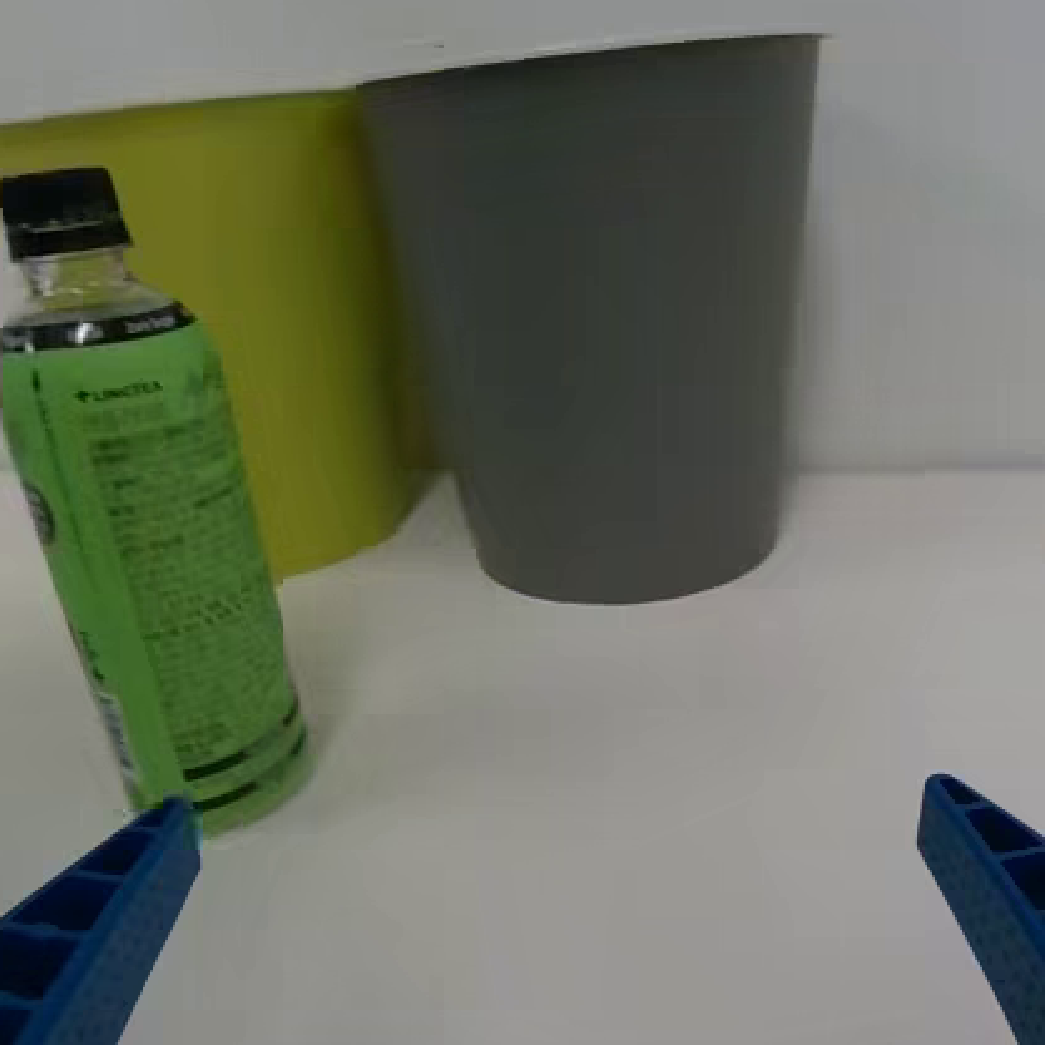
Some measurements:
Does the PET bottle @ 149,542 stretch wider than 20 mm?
Yes
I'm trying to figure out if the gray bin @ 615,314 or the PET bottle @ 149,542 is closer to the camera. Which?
The PET bottle
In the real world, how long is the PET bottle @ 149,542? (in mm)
204 mm
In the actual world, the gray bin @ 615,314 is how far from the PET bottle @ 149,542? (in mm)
194 mm
